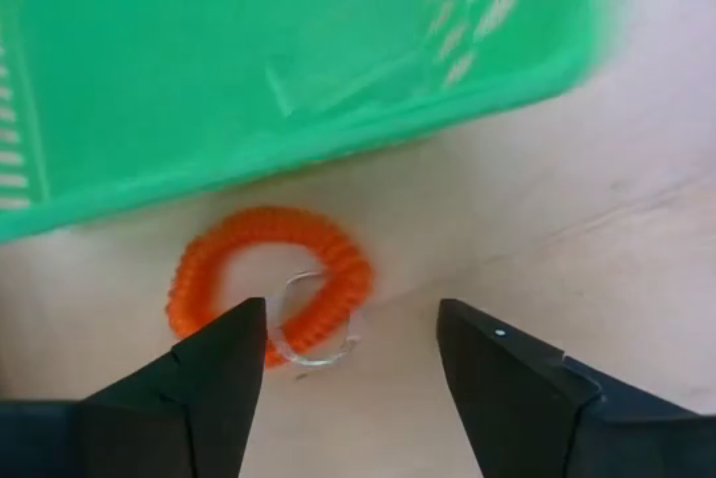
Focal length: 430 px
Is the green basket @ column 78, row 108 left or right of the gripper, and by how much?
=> left by 84 mm
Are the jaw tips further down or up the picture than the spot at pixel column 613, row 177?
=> down
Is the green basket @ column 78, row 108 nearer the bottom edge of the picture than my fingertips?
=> no
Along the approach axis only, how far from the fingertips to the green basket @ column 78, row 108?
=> roughly 45 mm
